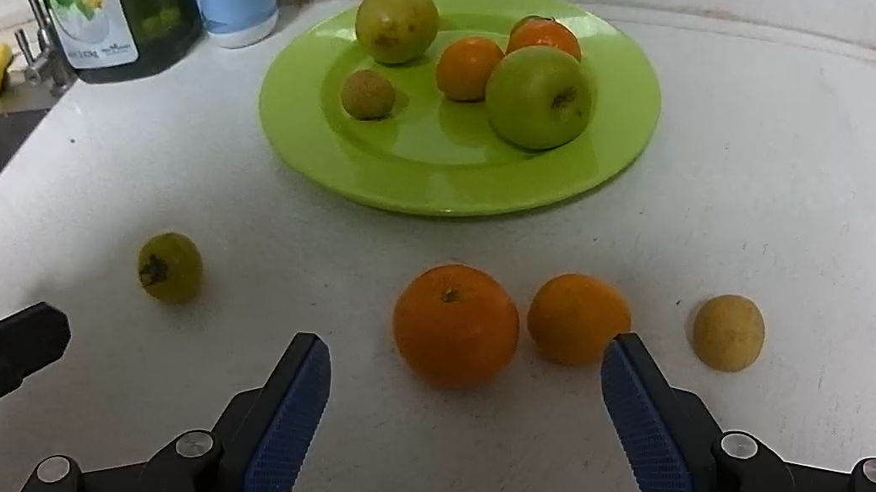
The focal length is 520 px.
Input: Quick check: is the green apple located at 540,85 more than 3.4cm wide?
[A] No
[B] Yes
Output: B
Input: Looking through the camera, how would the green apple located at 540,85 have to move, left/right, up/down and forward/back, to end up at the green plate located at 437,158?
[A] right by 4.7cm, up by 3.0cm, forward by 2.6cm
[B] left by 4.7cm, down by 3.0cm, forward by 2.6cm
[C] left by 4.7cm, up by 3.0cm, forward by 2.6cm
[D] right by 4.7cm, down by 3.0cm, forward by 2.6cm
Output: B
